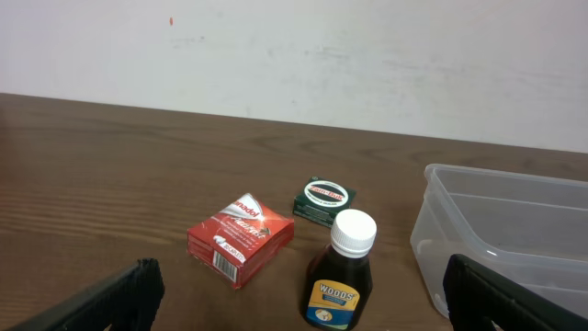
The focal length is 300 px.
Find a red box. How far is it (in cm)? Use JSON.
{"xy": [237, 239], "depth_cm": 28.2}
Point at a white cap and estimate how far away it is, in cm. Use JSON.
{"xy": [354, 225], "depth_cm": 20.6}
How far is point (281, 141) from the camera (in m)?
0.550
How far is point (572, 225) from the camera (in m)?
0.358
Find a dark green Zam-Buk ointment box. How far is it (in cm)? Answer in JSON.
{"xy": [325, 198], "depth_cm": 37.1}
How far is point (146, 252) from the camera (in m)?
0.302
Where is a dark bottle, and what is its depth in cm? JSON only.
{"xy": [337, 286], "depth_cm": 22.1}
